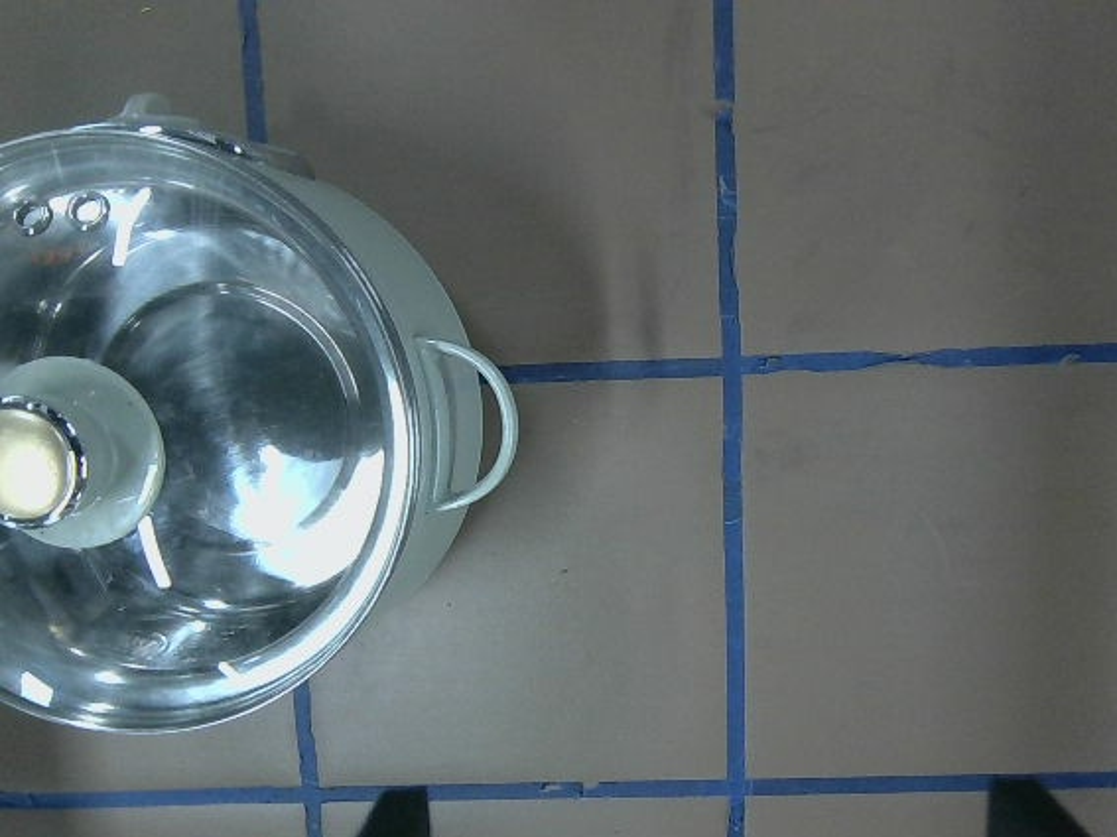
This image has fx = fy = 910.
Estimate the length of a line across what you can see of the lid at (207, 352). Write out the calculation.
True size ≈ 22.9 cm
Edges: (207, 148), (207, 719)
Size in pixels = 719 - 148 = 571 px
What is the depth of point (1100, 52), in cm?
45.5
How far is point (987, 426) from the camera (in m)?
0.48
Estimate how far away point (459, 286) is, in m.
0.48
